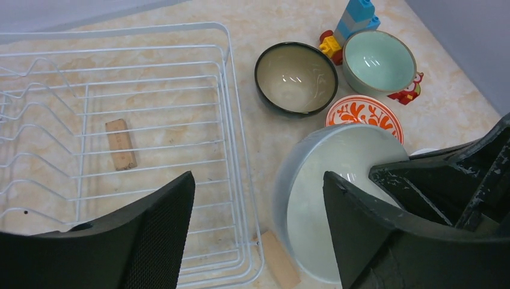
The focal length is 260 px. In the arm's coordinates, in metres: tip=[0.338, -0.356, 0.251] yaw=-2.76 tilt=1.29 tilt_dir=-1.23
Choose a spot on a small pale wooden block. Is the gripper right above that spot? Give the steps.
Small pale wooden block: pixel (119, 139)
Spot straight below the gripper: (240, 225)
Error right in the picture: about -0.178 m
Error up in the picture: about 0.112 m
Picture right, in the arm's axes = (cos(yaw), sin(yaw)) = (cos(-2.76), sin(-2.76)) = (-0.928, -0.372)
Picture up, in the arm's axes = (-sin(yaw), cos(yaw)) = (0.372, -0.928)
Move = error right * picture right + error up * picture up = -0.178 * (-0.928, -0.372) + 0.112 * (0.372, -0.928) = (0.207, -0.038) m
New position = tip + move = (0.338, -0.356) + (0.207, -0.038) = (0.545, -0.394) m
Distance to move = sqrt(0.207^2 + (-0.038)^2) = 0.210 m
Lined up (within 0.02 m)? 0.210 >= 0.02, so no
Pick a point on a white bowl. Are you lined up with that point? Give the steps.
White bowl: pixel (344, 149)
Spot straight below the gripper: (240, 225)
Error right in the picture: about 0.076 m
Error up in the picture: about 0.041 m
Picture right, in the arm's axes = (cos(yaw), sin(yaw)) = (cos(-2.76), sin(-2.76)) = (-0.928, -0.372)
Picture up, in the arm's axes = (-sin(yaw), cos(yaw)) = (0.372, -0.928)
Move = error right * picture right + error up * picture up = 0.076 * (-0.928, -0.372) + 0.041 * (0.372, -0.928) = (-0.055, -0.066) m
New position = tip + move = (0.338, -0.356) + (-0.055, -0.066) = (0.283, -0.422) m
Distance to move = sqrt((-0.055)^2 + (-0.066)^2) = 0.086 m
Lined up (within 0.02 m)? 0.086 >= 0.02, so no
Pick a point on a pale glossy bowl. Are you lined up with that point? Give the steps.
Pale glossy bowl: pixel (379, 63)
Spot straight below the gripper: (240, 225)
Error right in the picture: about 0.229 m
Error up in the picture: about 0.264 m
Picture right, in the arm's axes = (cos(yaw), sin(yaw)) = (cos(-2.76), sin(-2.76)) = (-0.928, -0.372)
Picture up, in the arm's axes = (-sin(yaw), cos(yaw)) = (0.372, -0.928)
Move = error right * picture right + error up * picture up = 0.229 * (-0.928, -0.372) + 0.264 * (0.372, -0.928) = (-0.114, -0.330) m
New position = tip + move = (0.338, -0.356) + (-0.114, -0.330) = (0.224, -0.686) m
Distance to move = sqrt((-0.114)^2 + (-0.330)^2) = 0.349 m
Lined up (within 0.02 m)? 0.349 >= 0.02, so no
